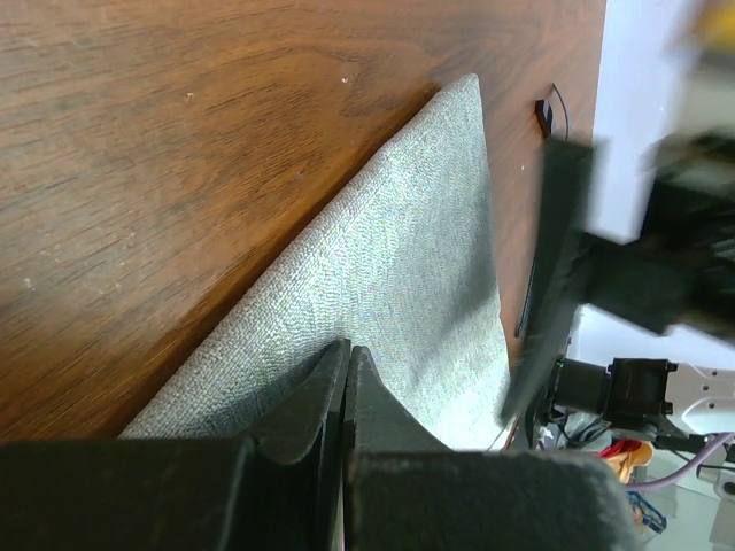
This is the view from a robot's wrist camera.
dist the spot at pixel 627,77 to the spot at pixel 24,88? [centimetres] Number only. 71.5
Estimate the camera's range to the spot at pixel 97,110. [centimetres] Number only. 7.8
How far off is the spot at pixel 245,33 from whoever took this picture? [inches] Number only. 4.0
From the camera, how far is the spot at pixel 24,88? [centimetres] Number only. 6.9
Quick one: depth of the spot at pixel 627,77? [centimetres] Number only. 60.7
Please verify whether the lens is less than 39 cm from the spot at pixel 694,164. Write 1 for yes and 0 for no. 1
